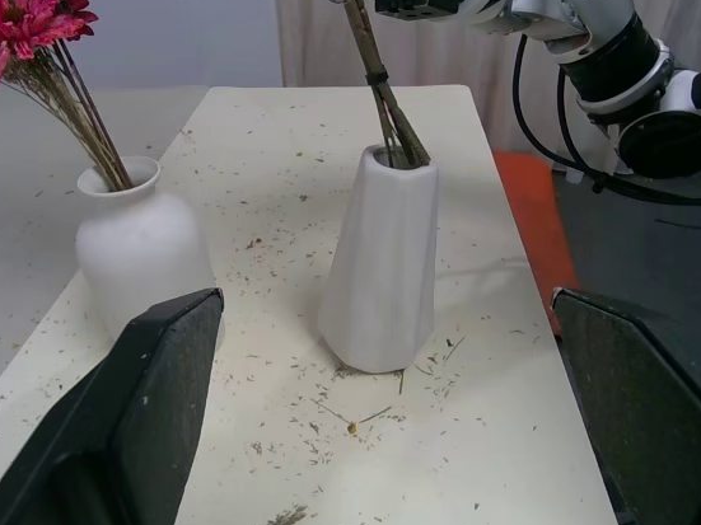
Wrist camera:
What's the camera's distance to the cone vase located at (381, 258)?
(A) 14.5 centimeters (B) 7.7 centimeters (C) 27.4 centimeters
(C) 27.4 centimeters
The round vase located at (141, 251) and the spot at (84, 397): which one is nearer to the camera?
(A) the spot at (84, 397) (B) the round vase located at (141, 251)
(A) the spot at (84, 397)
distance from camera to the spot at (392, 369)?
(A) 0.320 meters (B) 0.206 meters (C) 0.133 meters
(A) 0.320 meters
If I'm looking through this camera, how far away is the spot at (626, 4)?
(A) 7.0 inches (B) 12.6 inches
(B) 12.6 inches
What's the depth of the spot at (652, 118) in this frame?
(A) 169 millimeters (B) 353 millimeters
(B) 353 millimeters
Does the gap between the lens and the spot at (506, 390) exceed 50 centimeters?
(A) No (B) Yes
(A) No
